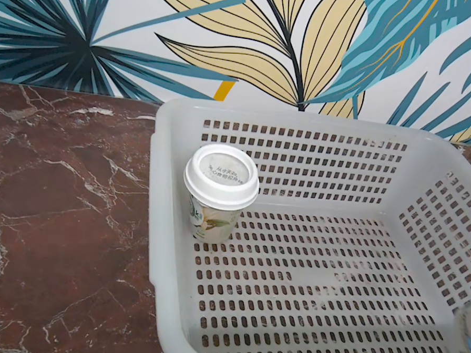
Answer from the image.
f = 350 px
Q: If air were blown at the white basket @ (379, 234) from the outside inward toward the photo's middle, which way would the white basket @ (379, 234) be pushed, right or left?
A: left
Q: Which side edge, right or left, would the white basket @ (379, 234) leave the frame through if it took the shortest horizontal path out?
A: right
